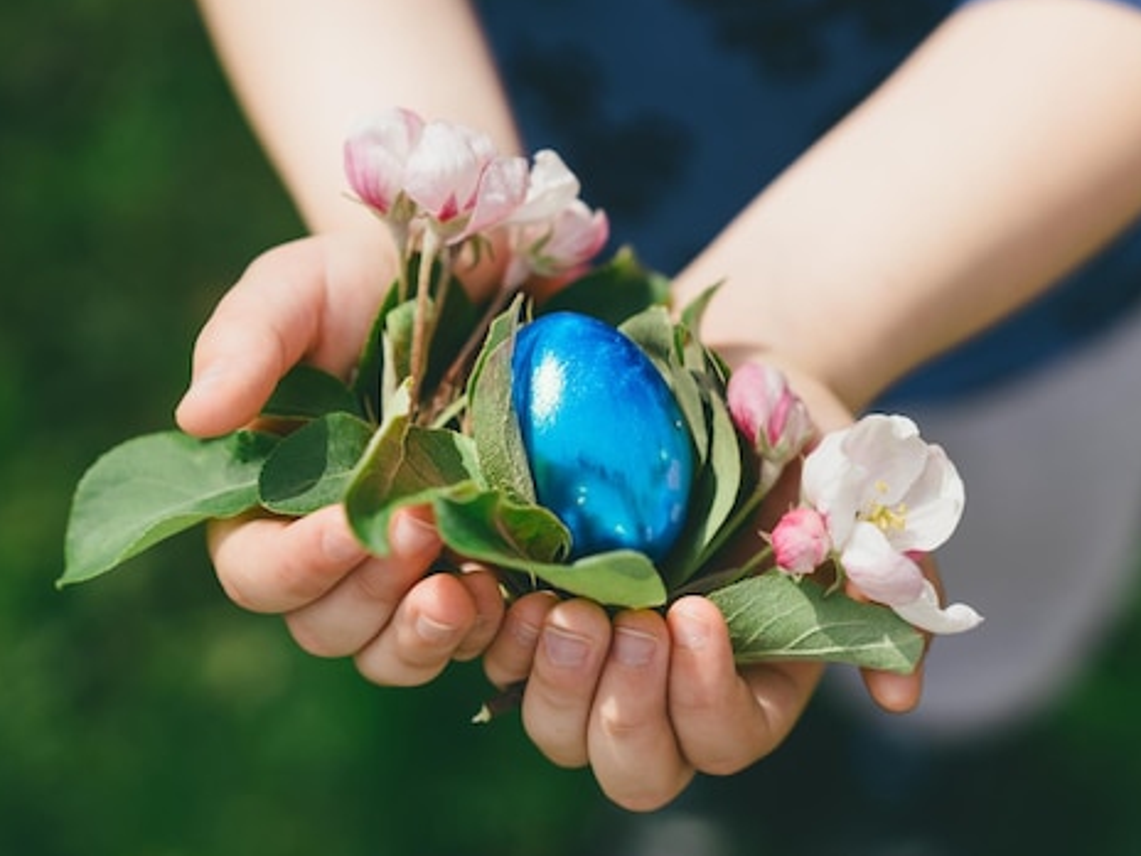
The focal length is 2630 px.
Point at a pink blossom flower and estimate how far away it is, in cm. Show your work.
Pixel: (888, 515)
Edge pixels: (854, 424), (940, 633)
Apparent size = sqrt((940 - 854)^2 + (633 - 424)^2) = 226 px
Actual size ≈ 3.8 cm
Distance = focal length * actual size / apparent size = 2630 * 3.8 / 226 = 44.2 cm
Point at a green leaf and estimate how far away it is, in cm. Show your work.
Pixel: (542, 549)
Edge pixels: (431, 503), (665, 598)
Apparent size = sqrt((665 - 431)^2 + (598 - 503)^2) = 253 px
Actual size ≈ 4.0 cm
Distance = focal length * actual size / apparent size = 2630 * 4.0 / 253 = 41.6 cm
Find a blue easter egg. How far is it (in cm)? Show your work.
Pixel: (601, 436)
Edge pixels: (549, 316), (655, 559)
Apparent size = sqrt((655 - 549)^2 + (559 - 316)^2) = 265 px
Actual size ≈ 4.4 cm
Distance = focal length * actual size / apparent size = 2630 * 4.4 / 265 = 43.7 cm
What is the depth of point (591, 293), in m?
0.481
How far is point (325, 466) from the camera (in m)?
0.432
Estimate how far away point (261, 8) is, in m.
0.538
